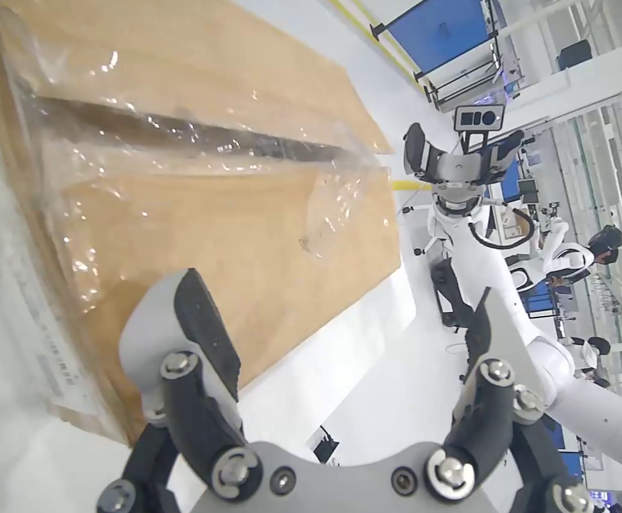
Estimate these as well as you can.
Quick one: depth of the point at x=590, y=43?
(A) 146.0 in (B) 436.6 in (C) 252.5 in (D) 755.0 in
(A) 146.0 in
Given the point at x=178, y=226 and the point at x=456, y=35, return the one farther from the camera.
(A) the point at x=178, y=226 (B) the point at x=456, y=35
(B) the point at x=456, y=35
Find the real distance, not the image one, between the point at x=456, y=35 and the point at x=339, y=149.
(A) 86.2 in (B) 486.7 in (C) 273.3 in (D) 153.5 in
(D) 153.5 in
How far is it from the point at x=213, y=278 over to the point at x=111, y=85?
(A) 1.1 in (B) 3.6 in (C) 1.9 in
(B) 3.6 in
The point at x=590, y=43 from the point at x=178, y=226, distance?
(A) 431.3 in (B) 250.2 in (C) 743.5 in (D) 1281.8 in
(B) 250.2 in
Checking: how far is the point at x=339, y=149 from my camera right now?
(A) 9.6 in (B) 16.0 in (C) 5.8 in (D) 26.7 in
(A) 9.6 in
Work out how much farther the point at x=597, y=438 lies from the camera than the point at x=213, y=278 does.
(A) 7.6 in (B) 4.2 in (C) 2.3 in (D) 1.3 in
(A) 7.6 in
What's the depth to the point at x=111, y=85?
(A) 9.6 in (B) 5.0 in (C) 2.6 in
(B) 5.0 in
